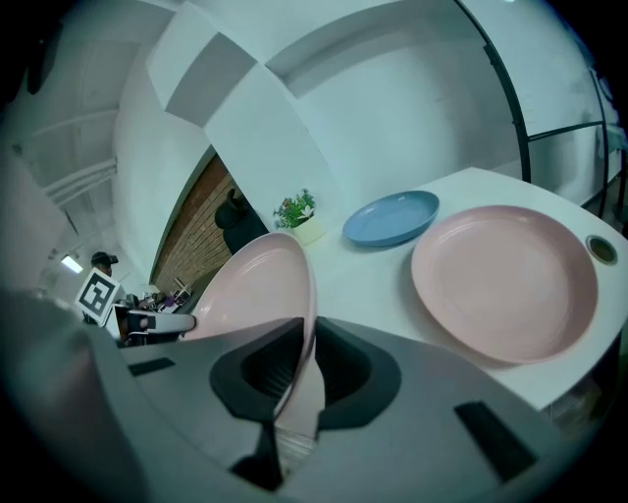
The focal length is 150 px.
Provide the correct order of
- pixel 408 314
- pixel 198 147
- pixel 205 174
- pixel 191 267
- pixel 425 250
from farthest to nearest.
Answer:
1. pixel 191 267
2. pixel 205 174
3. pixel 198 147
4. pixel 425 250
5. pixel 408 314

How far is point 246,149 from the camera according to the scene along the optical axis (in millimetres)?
538

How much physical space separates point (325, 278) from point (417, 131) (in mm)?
744

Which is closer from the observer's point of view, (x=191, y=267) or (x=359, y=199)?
(x=359, y=199)

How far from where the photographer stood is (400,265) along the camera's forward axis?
0.236 metres

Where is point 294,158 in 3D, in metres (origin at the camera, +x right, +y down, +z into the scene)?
(-0.067, -0.343, 0.515)

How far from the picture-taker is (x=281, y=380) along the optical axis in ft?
0.243

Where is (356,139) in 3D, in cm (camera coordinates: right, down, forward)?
(18.6, -45.9, 52.6)

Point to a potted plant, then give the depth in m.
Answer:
[298, 211], 0.517 m

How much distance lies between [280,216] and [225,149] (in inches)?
17.49

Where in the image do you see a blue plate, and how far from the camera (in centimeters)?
[392,218], 37.0 centimeters

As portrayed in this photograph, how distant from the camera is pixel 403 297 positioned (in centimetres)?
18.8

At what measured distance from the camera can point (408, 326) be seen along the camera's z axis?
0.500 feet

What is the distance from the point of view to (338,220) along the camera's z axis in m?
0.602

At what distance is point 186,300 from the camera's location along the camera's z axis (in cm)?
99.0

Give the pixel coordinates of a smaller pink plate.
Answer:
(505, 280)

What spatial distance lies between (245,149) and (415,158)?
758mm

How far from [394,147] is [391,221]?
447 mm

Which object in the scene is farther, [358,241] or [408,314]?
[358,241]

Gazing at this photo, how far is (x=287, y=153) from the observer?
511mm
